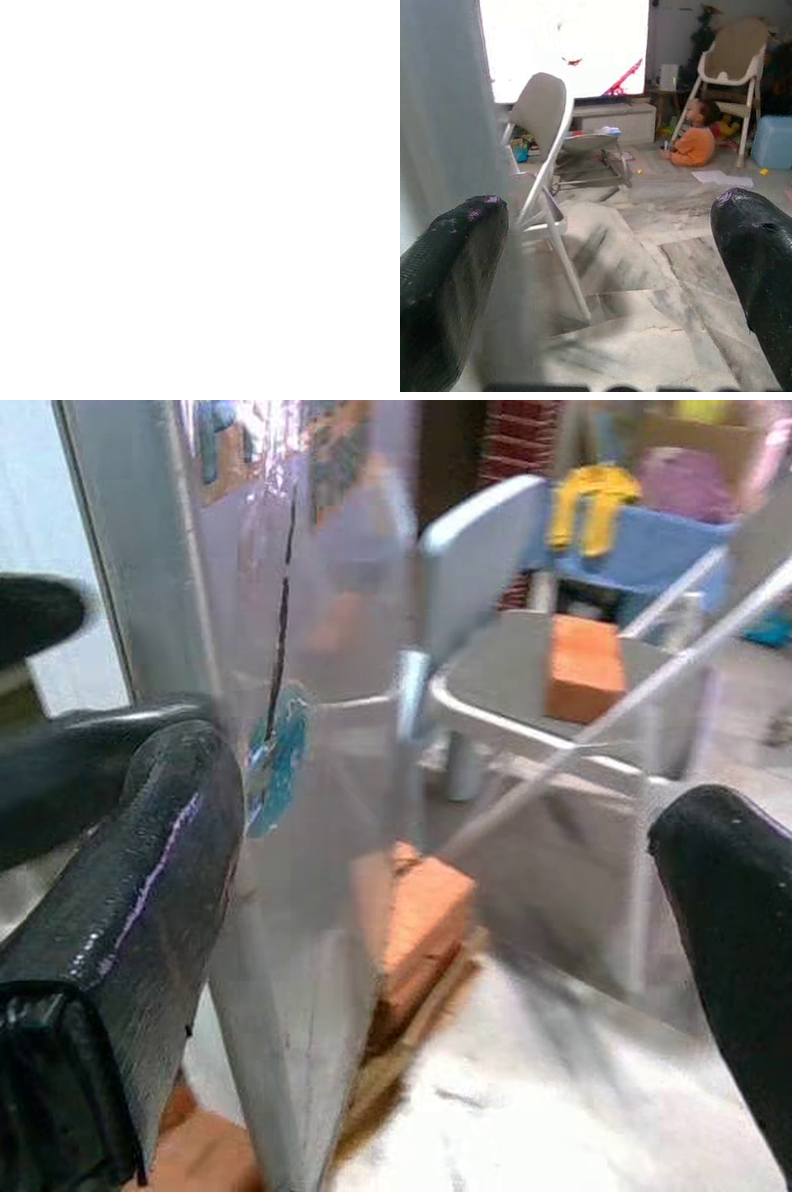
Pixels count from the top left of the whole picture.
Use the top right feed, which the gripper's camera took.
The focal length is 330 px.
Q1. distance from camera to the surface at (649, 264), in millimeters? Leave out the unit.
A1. 1287

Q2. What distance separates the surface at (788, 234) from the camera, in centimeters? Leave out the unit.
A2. 7.0

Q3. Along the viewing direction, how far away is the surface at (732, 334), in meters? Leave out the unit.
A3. 1.012

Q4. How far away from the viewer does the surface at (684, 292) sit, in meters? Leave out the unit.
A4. 1.161

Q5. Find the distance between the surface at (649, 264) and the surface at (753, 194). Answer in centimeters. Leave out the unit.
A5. 123.3

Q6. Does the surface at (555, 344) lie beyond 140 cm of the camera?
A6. No.

